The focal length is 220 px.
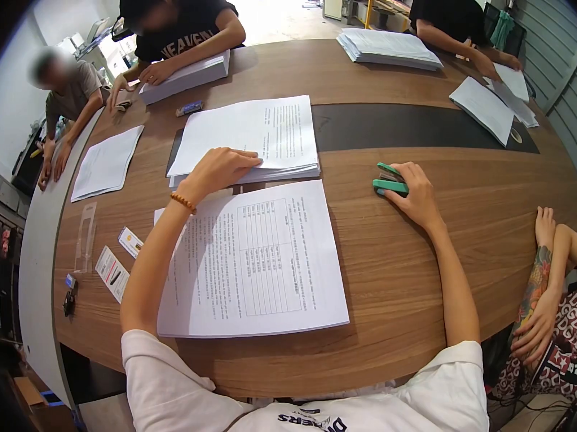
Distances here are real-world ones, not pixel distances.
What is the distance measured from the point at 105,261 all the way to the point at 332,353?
50.1 centimetres

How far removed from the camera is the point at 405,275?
0.320 m

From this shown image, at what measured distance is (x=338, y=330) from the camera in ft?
0.978

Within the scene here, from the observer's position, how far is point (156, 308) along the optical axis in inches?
9.37

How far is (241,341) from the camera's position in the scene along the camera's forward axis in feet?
1.000

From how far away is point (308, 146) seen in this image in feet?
1.336

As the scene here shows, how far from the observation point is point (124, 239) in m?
0.386

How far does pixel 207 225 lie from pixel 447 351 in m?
0.419

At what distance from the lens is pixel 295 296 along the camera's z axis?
0.280m

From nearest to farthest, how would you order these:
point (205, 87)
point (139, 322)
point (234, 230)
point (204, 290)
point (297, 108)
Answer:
point (139, 322)
point (204, 290)
point (234, 230)
point (297, 108)
point (205, 87)

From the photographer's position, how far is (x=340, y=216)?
371 millimetres

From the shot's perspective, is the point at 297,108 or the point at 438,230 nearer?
the point at 438,230

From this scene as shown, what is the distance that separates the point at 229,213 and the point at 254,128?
0.696ft

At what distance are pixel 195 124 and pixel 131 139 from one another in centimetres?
23.2

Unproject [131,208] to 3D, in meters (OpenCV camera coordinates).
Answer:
(-0.361, -0.019, 0.419)

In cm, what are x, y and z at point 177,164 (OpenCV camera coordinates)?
(-23.8, -10.9, 42.6)

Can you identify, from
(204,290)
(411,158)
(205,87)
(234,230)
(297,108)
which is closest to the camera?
(204,290)

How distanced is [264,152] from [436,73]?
657mm

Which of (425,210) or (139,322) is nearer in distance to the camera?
(139,322)

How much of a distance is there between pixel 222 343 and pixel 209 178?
0.260m

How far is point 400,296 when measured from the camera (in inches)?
12.16

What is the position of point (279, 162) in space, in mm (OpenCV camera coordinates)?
(-17, -99, 402)

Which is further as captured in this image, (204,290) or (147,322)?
(204,290)
